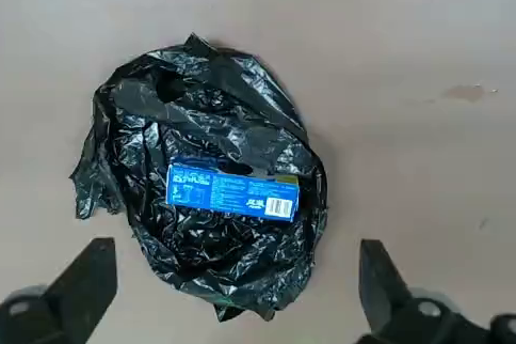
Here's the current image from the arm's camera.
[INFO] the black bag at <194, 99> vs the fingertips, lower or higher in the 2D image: higher
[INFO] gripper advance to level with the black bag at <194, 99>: 35 cm
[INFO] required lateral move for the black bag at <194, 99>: left
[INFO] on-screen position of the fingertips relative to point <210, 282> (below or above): above
